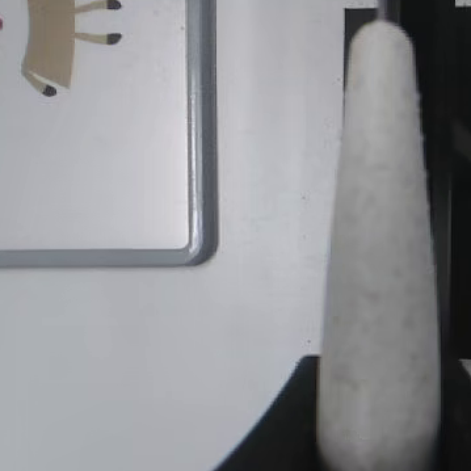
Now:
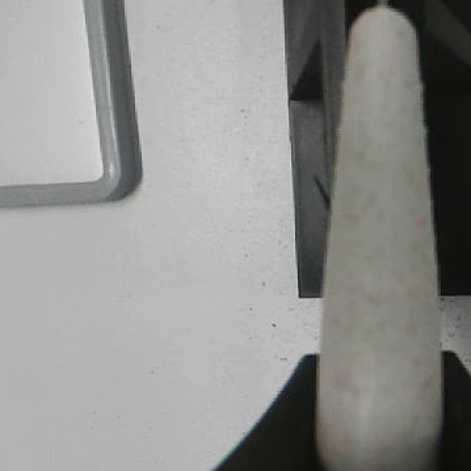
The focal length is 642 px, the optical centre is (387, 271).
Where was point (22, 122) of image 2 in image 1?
[128, 200]
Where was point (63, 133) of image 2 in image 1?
[160, 210]
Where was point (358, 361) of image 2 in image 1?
moved
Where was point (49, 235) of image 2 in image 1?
[137, 292]
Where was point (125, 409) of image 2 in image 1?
[183, 445]
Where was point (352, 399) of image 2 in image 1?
moved
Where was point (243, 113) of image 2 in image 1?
[304, 200]
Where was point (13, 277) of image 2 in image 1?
[104, 325]
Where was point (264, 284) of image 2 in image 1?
[310, 341]
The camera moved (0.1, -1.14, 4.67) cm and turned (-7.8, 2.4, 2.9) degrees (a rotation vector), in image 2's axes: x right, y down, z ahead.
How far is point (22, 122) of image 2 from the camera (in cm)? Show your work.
Same point in image 1: (128, 200)
Lens distortion: too large to triangulate
Depth ≈ 24.3 cm
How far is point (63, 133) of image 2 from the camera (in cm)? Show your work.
Same point in image 1: (160, 210)
Lens distortion: small
Without the rotation = (160, 210) rotated by (7.8, -2.4, -2.9) degrees = (119, 131)
Shift in x = 119 − 63 = 56 px
Pixels from centre = 119 − 387 = -268 px
Depth = (focal length × move right − pixels from centre × move ahead) ÷ shift = (642 × 0.1 − (-268) × 4.67) ÷ 56 = (64.2 − (-1251.56)) ÷ 56 = 1315.76 ÷ 56 = 23.5 cm
